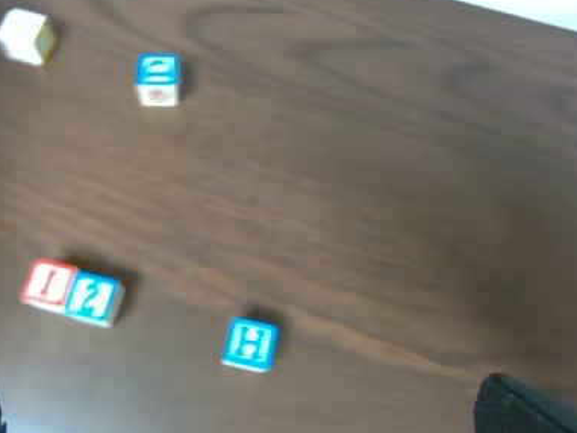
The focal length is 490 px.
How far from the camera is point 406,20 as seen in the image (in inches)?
18.73

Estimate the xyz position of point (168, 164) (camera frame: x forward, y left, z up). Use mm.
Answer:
(394, 98, 42)

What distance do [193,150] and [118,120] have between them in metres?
0.07

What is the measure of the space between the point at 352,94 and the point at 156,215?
19.9cm

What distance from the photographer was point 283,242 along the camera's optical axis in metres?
0.38

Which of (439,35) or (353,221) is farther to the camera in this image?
(439,35)

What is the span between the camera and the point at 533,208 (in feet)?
1.39

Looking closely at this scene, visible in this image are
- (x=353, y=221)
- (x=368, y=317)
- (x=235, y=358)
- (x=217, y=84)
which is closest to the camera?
(x=235, y=358)

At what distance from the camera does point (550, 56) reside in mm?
482

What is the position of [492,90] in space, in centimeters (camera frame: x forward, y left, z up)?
(46.1, -17.8, 11.1)

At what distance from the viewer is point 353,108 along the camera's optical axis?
43.5cm

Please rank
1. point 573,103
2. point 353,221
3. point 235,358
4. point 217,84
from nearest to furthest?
point 235,358 < point 353,221 < point 217,84 < point 573,103

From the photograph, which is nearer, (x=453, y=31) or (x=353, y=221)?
(x=353, y=221)

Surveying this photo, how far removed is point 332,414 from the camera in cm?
34.6

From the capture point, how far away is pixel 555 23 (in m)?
0.51

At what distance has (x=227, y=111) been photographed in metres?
0.42

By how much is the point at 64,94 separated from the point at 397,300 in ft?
1.05

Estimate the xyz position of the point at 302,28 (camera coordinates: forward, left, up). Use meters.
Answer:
(0.457, -0.011, 0.171)

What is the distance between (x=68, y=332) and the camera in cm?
33.8

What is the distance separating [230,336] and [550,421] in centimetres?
26.5

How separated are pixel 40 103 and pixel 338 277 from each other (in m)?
0.28

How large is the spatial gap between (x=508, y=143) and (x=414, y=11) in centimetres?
15.1

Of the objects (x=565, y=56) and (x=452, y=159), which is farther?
(x=565, y=56)
